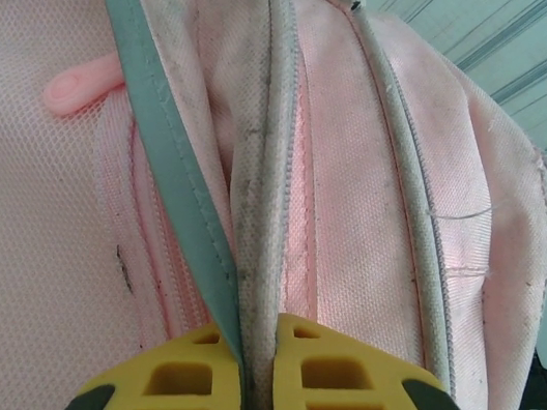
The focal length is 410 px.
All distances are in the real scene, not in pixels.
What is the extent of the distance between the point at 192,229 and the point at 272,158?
0.072 ft

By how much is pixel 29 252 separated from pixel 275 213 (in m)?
0.073

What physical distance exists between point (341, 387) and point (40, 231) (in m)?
0.088

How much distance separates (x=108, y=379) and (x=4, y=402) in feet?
0.190

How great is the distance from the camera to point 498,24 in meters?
0.572

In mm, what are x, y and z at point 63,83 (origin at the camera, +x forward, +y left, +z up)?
(109, 60, 35)

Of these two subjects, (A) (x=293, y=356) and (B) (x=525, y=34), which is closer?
(A) (x=293, y=356)

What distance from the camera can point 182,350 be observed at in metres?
0.074

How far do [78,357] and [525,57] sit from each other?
67.4 centimetres

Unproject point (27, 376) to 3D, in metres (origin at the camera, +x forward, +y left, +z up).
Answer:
(0.101, 0.063, -0.044)

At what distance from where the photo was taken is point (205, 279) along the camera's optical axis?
0.255 feet

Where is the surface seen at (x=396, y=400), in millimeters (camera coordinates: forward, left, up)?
(59, -17, -28)

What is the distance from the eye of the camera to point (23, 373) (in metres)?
0.101

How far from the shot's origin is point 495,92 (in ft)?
2.038

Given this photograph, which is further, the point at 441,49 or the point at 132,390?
the point at 441,49

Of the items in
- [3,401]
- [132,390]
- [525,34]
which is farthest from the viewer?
[525,34]

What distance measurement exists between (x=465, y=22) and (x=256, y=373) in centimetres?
65.9

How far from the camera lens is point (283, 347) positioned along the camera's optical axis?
75mm

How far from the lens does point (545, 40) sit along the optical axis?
55.7 centimetres

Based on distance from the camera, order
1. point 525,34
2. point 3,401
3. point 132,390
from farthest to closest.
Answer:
point 525,34, point 3,401, point 132,390

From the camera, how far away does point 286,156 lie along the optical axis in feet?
0.281

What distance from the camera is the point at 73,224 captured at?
4.29 inches
